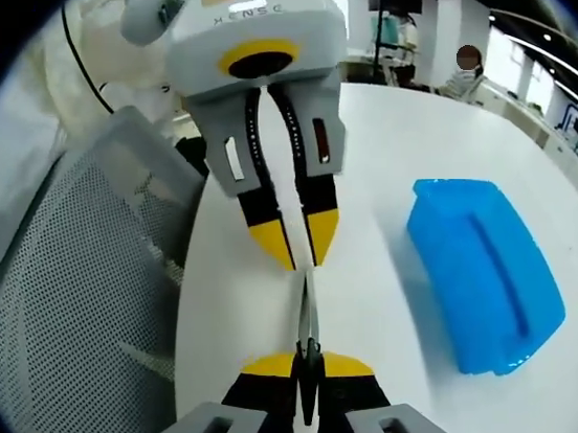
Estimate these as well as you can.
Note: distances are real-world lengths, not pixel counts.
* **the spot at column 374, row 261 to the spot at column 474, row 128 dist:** 54.6 centimeters
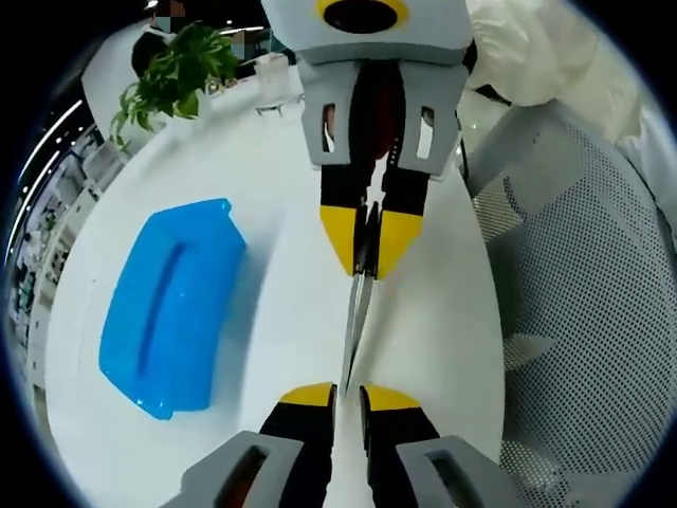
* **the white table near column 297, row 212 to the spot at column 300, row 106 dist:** 35.5 centimeters
